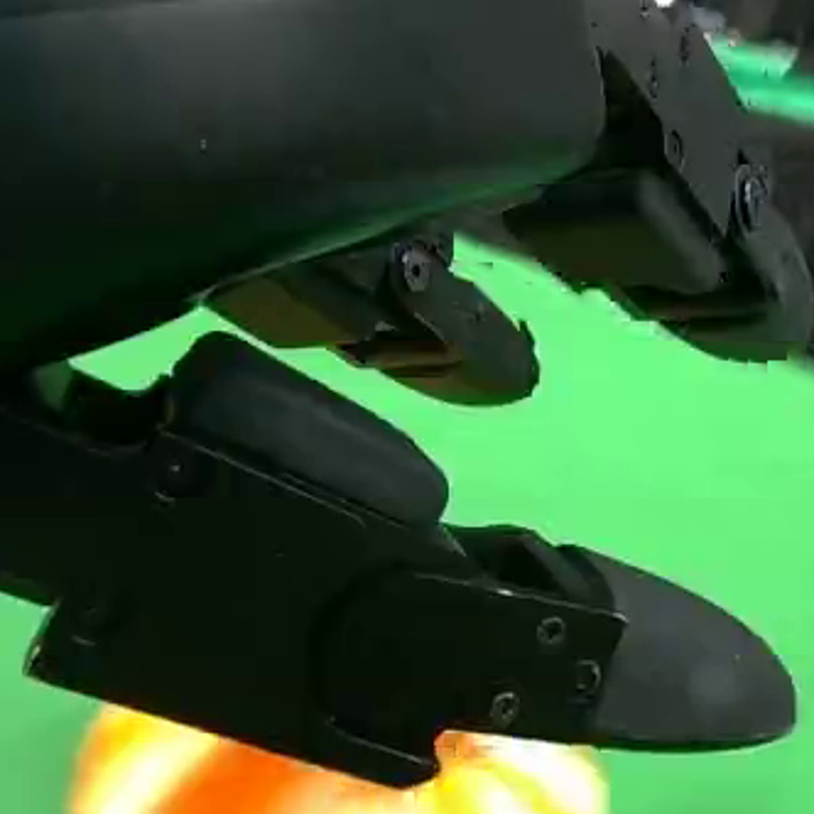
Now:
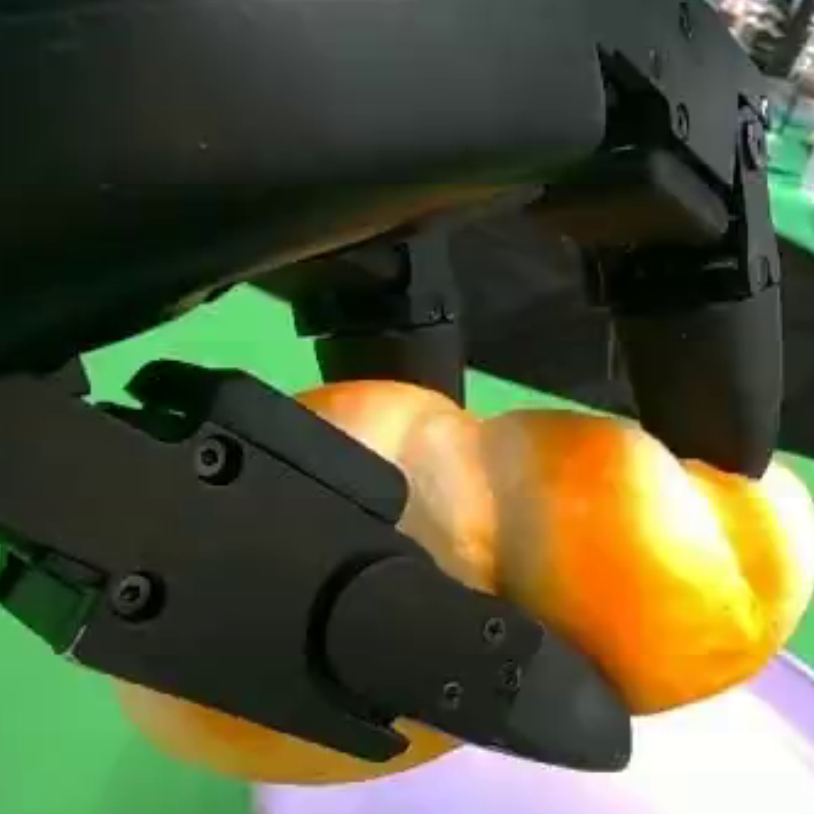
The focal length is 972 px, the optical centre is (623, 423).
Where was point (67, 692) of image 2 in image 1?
out of view
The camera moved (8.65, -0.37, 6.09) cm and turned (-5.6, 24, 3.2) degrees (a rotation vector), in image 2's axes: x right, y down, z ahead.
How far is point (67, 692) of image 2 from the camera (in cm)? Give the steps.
Same point in image 1: out of view, so can't triangulate
Depth by eye ≈ 24.8 cm
